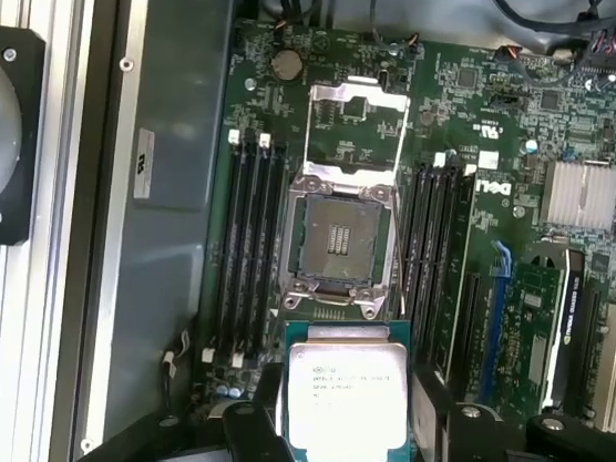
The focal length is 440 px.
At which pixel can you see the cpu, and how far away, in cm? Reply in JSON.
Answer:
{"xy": [346, 398], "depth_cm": 15.1}

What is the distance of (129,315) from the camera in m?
0.193

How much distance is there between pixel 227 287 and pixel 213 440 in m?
0.204

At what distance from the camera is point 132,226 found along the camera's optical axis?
0.188 meters

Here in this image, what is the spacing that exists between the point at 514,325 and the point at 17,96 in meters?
0.381

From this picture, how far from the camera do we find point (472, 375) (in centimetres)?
30.1

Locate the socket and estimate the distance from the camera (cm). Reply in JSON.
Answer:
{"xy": [341, 244], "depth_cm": 30.1}

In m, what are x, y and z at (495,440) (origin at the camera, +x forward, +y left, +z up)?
(0.093, -0.041, -0.046)

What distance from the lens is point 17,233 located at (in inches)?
12.88

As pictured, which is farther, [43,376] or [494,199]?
[43,376]

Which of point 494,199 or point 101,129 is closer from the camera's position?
point 101,129

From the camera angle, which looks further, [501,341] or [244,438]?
[501,341]

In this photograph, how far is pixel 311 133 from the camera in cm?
30.2

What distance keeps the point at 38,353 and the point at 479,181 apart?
354 millimetres

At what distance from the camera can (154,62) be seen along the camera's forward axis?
0.183 m

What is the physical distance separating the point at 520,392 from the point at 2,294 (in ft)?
1.227

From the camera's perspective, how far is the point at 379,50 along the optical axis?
300 mm

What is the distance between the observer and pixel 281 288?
30.4 cm

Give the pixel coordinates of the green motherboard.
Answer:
(479,173)

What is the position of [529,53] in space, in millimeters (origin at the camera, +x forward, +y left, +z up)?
(298, -151, 121)
